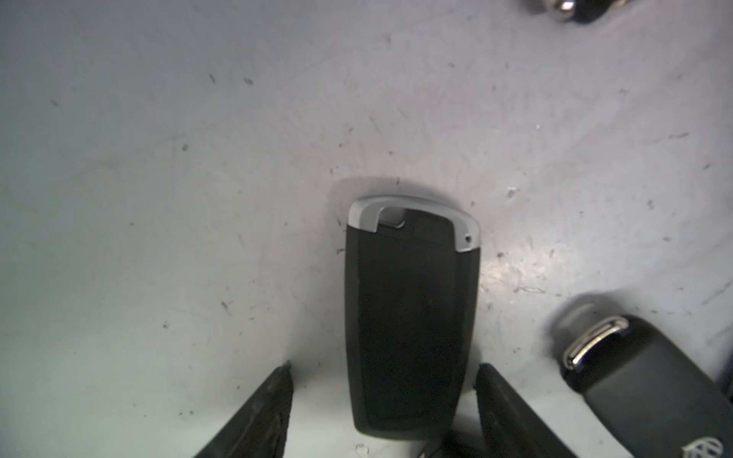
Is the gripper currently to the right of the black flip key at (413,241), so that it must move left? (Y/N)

N.

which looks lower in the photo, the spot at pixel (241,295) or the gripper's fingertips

The gripper's fingertips.

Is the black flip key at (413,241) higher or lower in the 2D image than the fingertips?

Higher.

